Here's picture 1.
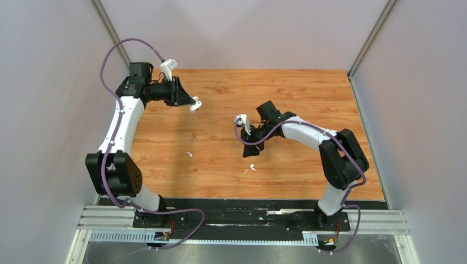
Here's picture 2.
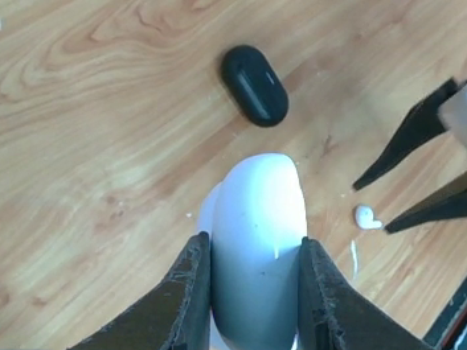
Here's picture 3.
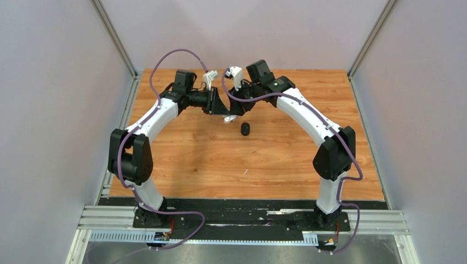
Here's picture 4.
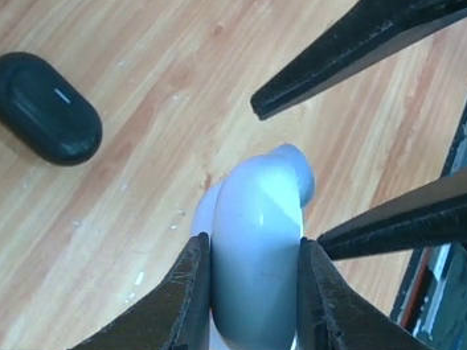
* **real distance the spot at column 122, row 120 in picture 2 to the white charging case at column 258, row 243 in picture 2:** 28.1 centimetres
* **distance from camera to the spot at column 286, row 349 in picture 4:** 13.4 centimetres
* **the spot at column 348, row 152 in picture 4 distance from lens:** 46.7 centimetres
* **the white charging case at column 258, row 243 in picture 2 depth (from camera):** 13.2 centimetres
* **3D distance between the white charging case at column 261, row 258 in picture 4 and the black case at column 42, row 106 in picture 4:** 19.8 centimetres
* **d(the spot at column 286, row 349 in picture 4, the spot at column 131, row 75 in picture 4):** 25.2 centimetres
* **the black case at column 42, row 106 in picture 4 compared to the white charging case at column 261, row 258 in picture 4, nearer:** the white charging case
